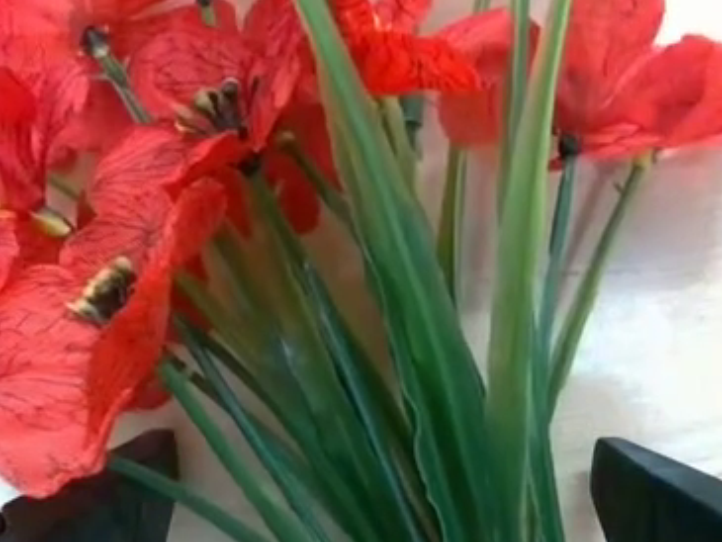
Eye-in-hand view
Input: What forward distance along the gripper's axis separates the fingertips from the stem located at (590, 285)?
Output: 0.9 cm
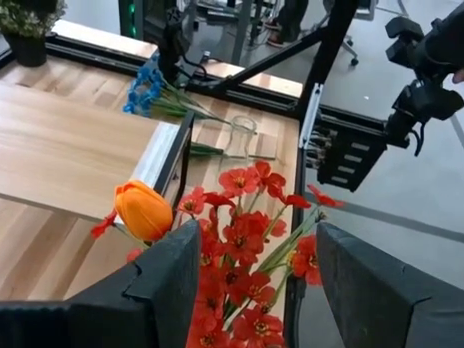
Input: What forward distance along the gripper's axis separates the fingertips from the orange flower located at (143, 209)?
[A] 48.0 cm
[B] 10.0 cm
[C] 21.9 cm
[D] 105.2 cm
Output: [B]
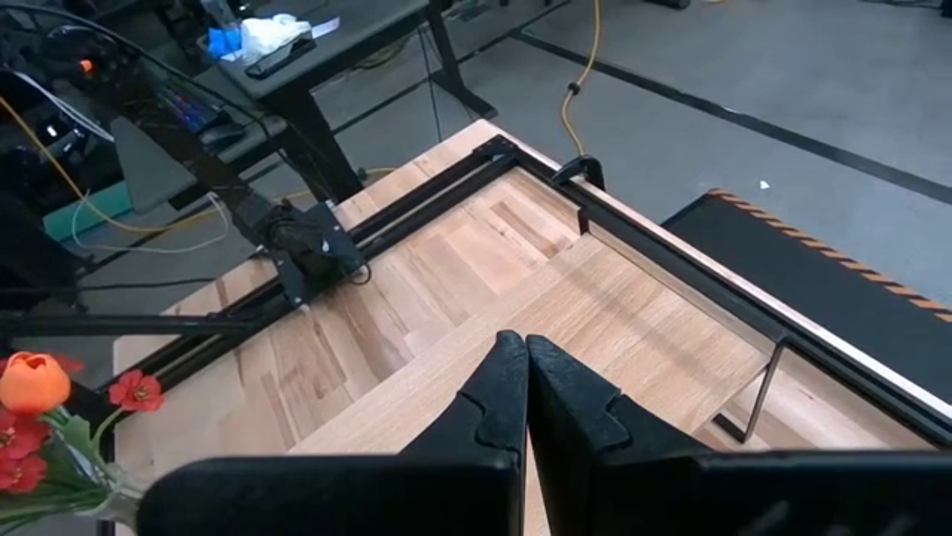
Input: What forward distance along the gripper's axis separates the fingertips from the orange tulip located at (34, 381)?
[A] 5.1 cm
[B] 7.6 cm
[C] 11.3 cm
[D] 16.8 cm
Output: [D]
